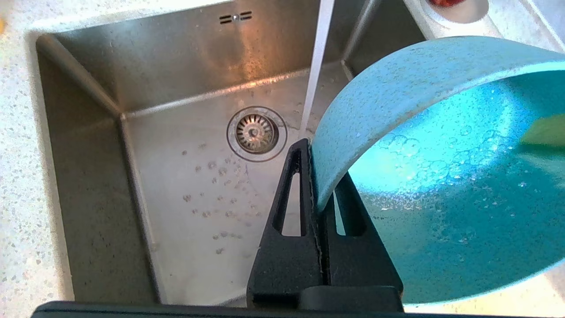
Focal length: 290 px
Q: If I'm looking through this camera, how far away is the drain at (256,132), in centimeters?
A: 55.8 cm
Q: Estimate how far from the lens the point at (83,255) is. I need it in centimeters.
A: 30.0 cm
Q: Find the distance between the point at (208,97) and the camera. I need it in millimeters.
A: 566 mm
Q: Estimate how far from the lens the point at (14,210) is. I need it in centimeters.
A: 27.3 cm
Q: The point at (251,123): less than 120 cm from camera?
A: Yes
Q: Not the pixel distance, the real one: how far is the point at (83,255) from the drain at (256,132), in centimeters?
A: 34.0 cm
